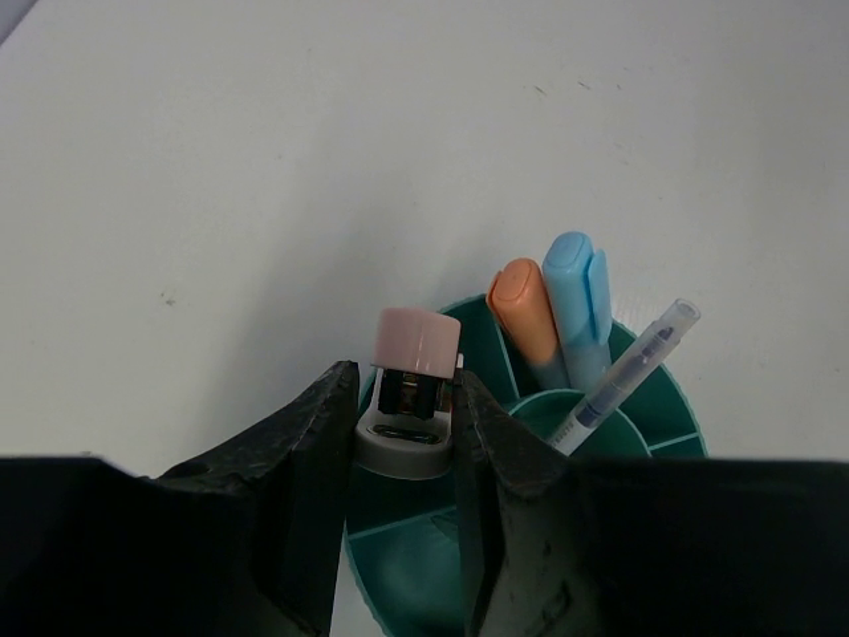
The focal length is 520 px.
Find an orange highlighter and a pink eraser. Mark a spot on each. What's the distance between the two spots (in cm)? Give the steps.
Orange highlighter: pixel (518, 297), depth ≈ 18.1 cm
Pink eraser: pixel (417, 339), depth ≈ 13.4 cm
Difference in the image plane ≈ 3.7 cm
Depth difference = 18.1 − 13.4 = 4.7 cm
Straight-line distance = √(difference in the image plane² + depth difference²) = √(3.7² + 4.7²) = 6.0 cm
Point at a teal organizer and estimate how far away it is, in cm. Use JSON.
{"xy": [402, 547], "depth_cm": 17.3}
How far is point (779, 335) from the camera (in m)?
0.356
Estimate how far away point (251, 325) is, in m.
0.277
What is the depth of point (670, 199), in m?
0.366
